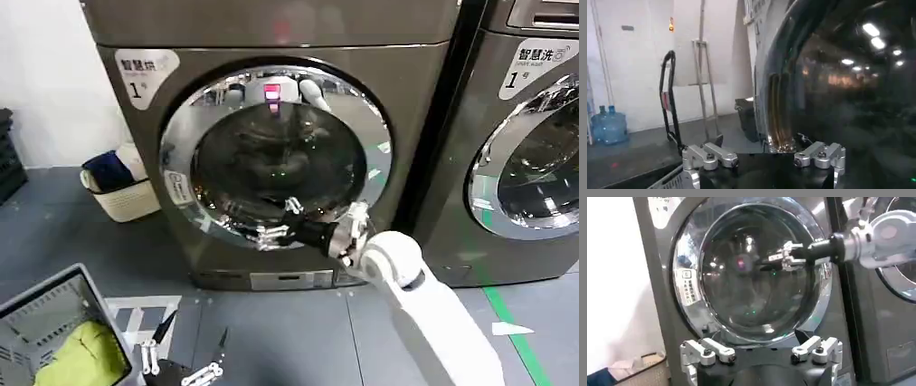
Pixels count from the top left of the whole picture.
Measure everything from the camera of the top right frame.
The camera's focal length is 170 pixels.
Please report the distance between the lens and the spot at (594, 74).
The spot at (594, 74) sits about 2.29 m away.
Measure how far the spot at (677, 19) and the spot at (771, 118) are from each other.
Estimated: 1.23 m.
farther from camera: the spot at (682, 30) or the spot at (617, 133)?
The spot at (617, 133), by depth.
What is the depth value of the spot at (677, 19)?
It's about 1.25 m away.
